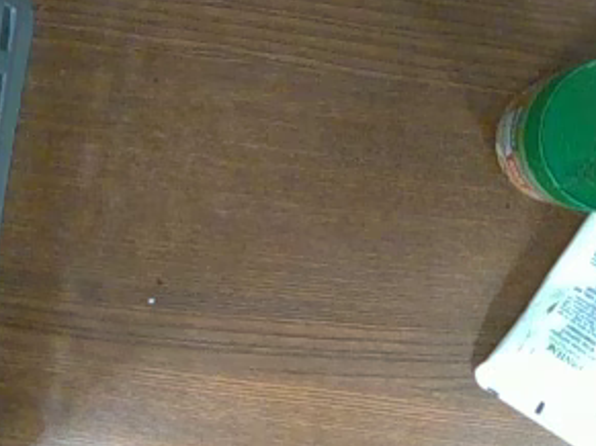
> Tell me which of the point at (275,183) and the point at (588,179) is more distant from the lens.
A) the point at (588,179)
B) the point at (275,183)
B
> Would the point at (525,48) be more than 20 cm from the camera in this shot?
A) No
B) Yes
B
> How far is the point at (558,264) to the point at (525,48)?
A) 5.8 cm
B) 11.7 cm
B
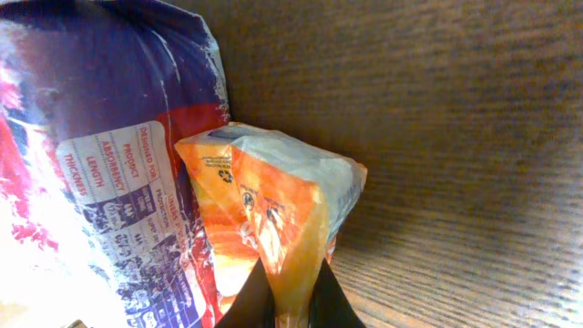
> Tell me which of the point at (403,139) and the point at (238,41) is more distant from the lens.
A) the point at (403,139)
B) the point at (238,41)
B
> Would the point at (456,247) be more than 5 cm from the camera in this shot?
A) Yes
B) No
A
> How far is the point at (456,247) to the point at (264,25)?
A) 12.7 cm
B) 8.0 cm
B
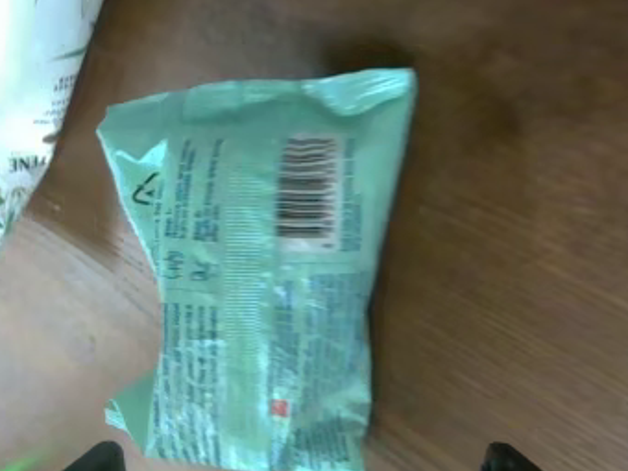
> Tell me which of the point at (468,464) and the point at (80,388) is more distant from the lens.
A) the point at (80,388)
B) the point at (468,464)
A
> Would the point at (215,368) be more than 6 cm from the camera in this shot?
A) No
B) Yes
B
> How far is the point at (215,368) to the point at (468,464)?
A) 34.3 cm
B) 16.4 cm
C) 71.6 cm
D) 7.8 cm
D
